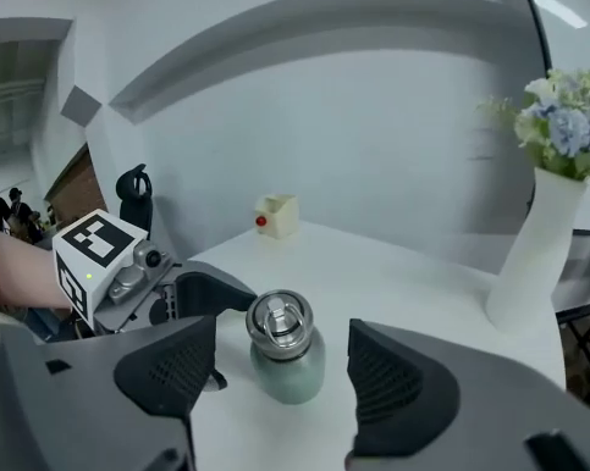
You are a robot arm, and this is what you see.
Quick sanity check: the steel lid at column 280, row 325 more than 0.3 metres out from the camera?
No.
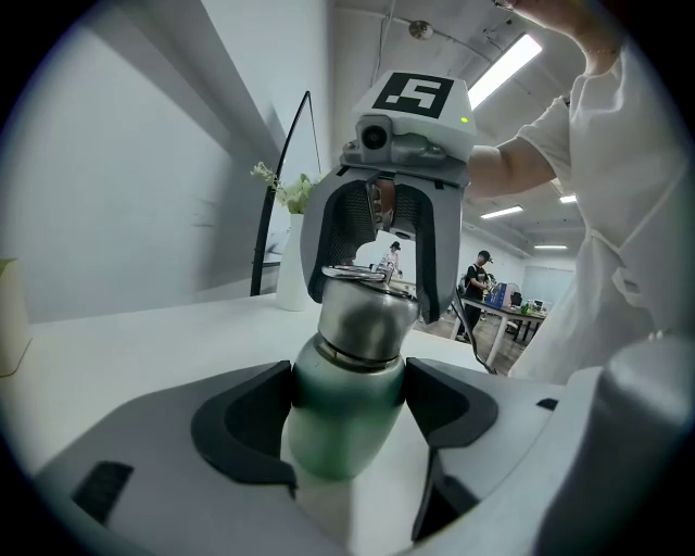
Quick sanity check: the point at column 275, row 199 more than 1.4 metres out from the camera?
No.
